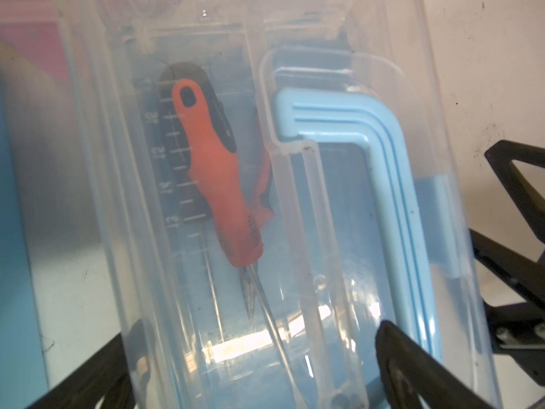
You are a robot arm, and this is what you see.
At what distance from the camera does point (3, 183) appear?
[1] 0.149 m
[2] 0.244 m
[1]
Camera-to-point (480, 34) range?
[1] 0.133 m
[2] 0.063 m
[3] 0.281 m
[3]
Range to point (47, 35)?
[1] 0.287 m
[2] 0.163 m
[2]
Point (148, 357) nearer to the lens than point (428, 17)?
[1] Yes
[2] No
[1]
